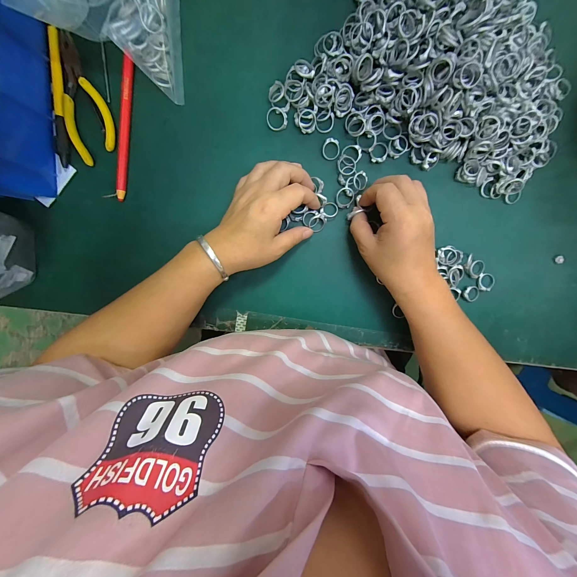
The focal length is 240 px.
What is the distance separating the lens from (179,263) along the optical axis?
23.3cm

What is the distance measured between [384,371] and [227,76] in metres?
0.349

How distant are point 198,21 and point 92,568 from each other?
418 millimetres

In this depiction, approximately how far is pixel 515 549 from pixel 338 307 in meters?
0.222

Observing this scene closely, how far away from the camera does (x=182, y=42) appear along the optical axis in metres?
0.256

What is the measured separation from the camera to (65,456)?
0.108 meters

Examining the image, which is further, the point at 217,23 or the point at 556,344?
the point at 556,344

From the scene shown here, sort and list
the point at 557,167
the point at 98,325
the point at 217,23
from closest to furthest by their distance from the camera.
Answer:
1. the point at 98,325
2. the point at 217,23
3. the point at 557,167

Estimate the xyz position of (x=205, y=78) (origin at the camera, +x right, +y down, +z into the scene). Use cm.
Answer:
(-9.0, -22.9, 26.5)

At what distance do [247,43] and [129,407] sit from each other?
358 mm

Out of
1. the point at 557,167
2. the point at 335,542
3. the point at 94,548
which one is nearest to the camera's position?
the point at 94,548

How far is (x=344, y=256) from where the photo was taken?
0.301m

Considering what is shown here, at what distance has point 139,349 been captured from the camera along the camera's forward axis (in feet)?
0.739

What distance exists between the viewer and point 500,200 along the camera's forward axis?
297 mm

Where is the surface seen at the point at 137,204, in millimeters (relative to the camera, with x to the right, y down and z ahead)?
(-173, -96, 278)

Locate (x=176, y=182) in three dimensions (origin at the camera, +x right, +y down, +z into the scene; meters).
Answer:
(-0.128, -0.121, 0.279)

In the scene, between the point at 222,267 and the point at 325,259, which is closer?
the point at 222,267

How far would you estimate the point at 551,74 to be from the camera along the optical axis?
0.262 meters

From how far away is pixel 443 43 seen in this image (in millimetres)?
239

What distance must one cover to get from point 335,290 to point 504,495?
0.216 meters

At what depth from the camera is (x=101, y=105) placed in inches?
10.09

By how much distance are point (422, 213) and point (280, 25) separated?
24.9cm

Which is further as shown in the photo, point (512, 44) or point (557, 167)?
point (557, 167)
